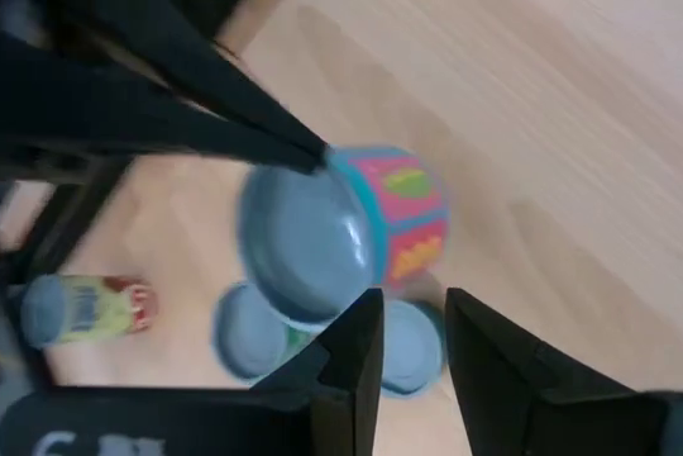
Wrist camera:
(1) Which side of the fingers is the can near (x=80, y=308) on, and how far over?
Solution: left by 10.8in
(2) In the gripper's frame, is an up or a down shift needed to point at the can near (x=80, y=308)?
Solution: down
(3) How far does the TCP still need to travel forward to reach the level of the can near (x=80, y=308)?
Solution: 8.7in
